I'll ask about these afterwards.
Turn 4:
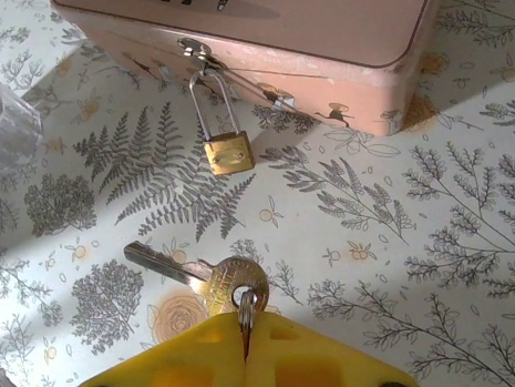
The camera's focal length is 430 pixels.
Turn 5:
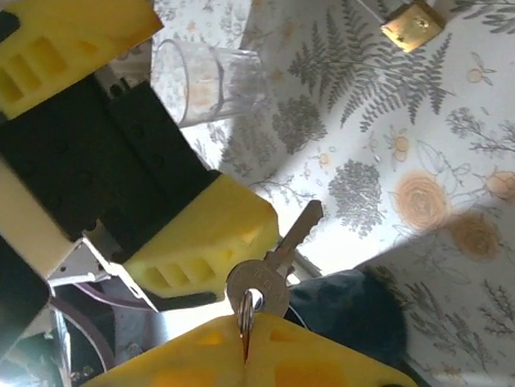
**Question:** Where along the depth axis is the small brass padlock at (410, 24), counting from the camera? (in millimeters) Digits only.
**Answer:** 261

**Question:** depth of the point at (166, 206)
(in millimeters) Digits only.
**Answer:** 190

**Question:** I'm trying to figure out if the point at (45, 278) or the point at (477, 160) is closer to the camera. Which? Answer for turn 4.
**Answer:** point at (477, 160)

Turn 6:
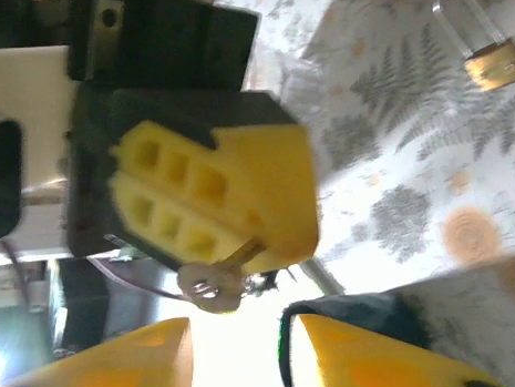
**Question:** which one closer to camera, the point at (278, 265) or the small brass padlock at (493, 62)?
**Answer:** point at (278, 265)

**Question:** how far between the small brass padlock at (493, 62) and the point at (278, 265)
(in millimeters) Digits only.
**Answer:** 232

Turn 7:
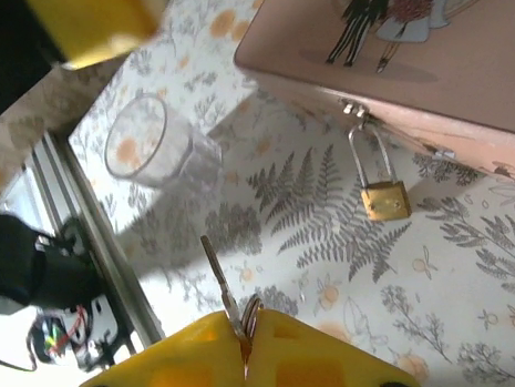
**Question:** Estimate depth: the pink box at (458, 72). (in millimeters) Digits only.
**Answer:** 234

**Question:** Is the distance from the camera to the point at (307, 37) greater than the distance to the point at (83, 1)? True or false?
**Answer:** True

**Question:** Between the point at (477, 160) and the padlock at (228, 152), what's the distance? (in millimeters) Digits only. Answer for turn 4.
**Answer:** 155

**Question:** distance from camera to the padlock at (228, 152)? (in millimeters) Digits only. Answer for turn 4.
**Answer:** 289

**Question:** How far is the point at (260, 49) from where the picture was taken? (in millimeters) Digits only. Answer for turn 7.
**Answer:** 332

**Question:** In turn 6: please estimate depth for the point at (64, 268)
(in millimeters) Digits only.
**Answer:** 787

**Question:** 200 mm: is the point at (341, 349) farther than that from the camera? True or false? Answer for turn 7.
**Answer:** False

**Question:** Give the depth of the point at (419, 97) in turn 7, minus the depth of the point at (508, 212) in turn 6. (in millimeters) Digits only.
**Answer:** -42

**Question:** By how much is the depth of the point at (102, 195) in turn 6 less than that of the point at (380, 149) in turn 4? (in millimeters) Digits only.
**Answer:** 134

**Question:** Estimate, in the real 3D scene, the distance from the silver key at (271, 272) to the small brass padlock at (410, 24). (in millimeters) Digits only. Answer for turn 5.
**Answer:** 221

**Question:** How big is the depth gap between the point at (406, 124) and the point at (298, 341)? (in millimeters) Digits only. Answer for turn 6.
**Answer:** 260

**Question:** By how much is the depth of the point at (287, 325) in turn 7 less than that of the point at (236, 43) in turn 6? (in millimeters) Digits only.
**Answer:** 77

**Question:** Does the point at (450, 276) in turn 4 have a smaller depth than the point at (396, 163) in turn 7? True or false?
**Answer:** True

